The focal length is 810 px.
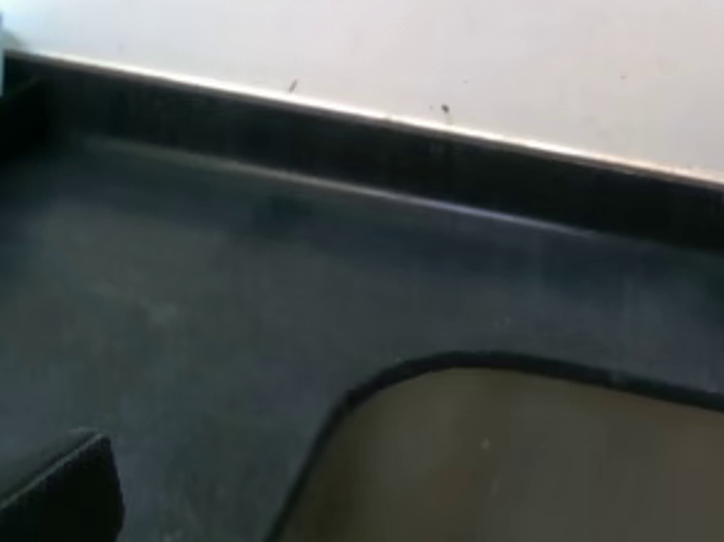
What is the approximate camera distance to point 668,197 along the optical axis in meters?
0.462

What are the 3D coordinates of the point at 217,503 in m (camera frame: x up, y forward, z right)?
(-0.081, 0.302, -0.049)

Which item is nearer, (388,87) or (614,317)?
(614,317)

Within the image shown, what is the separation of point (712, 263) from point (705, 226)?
2.3 centimetres

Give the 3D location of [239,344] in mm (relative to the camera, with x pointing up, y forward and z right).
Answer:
(-32, 379, -53)

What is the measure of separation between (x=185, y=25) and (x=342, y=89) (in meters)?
0.105

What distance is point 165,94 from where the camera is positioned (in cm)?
51.9

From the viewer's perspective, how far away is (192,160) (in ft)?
1.751

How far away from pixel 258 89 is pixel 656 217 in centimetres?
26.2

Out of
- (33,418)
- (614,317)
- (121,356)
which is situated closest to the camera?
(33,418)

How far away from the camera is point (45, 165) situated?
52.1 centimetres

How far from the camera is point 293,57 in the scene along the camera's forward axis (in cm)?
50.7

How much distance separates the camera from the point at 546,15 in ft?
1.477

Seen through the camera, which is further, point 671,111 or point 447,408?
point 671,111

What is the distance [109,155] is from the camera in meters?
0.537

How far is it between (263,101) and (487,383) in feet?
0.773

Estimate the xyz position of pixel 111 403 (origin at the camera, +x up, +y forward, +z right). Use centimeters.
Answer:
(-5.2, 34.6, -9.6)

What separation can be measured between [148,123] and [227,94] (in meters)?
0.056

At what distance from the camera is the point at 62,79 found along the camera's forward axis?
530 millimetres

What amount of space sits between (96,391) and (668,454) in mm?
253

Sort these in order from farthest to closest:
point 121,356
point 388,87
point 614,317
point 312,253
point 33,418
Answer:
point 388,87 > point 312,253 > point 614,317 > point 121,356 > point 33,418

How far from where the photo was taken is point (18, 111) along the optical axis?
0.514 meters

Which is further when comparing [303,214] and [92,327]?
[303,214]
